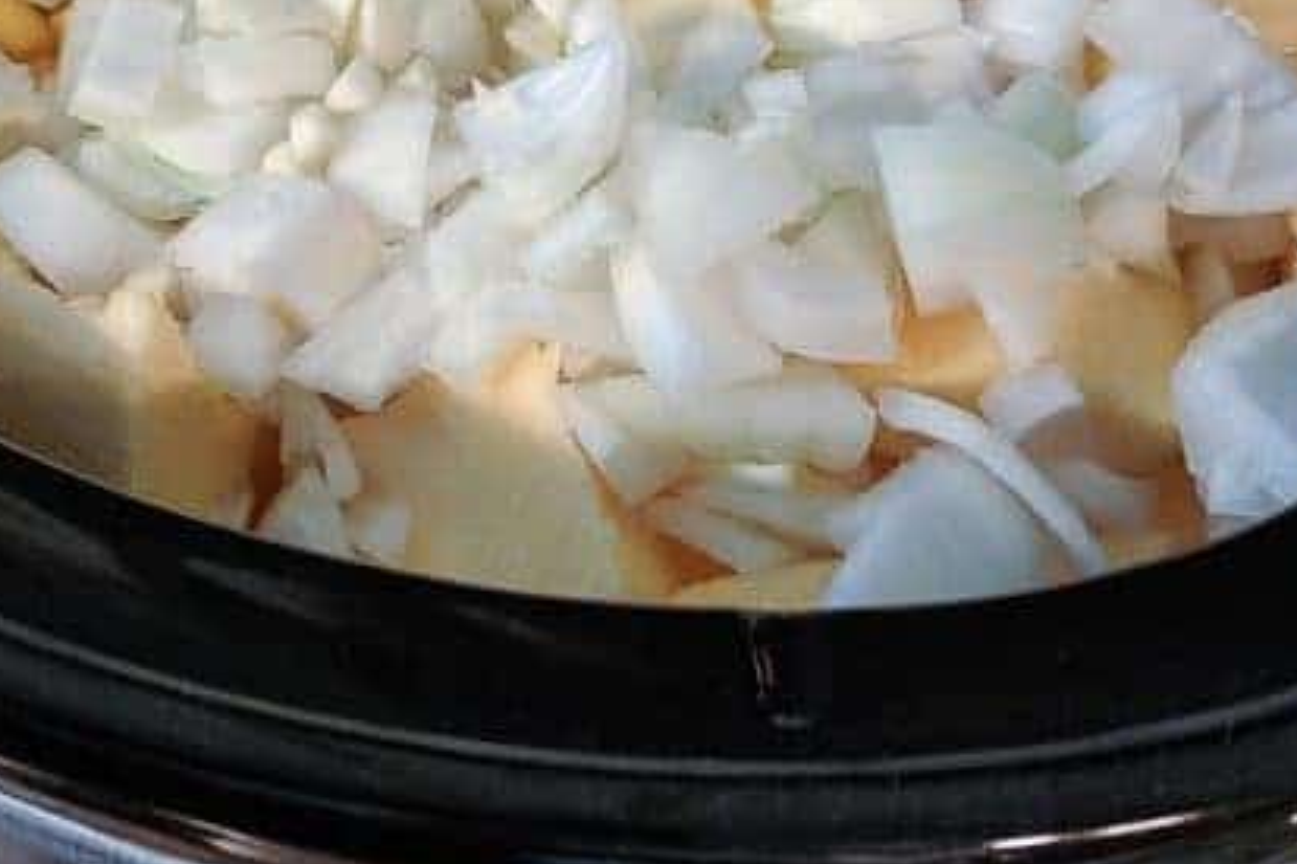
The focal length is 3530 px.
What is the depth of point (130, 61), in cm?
51.3
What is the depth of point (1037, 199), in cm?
47.9
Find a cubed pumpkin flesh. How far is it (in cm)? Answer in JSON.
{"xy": [504, 488], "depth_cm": 46.6}
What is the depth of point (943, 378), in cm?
47.9
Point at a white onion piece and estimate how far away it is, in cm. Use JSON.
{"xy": [1276, 397], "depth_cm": 47.0}
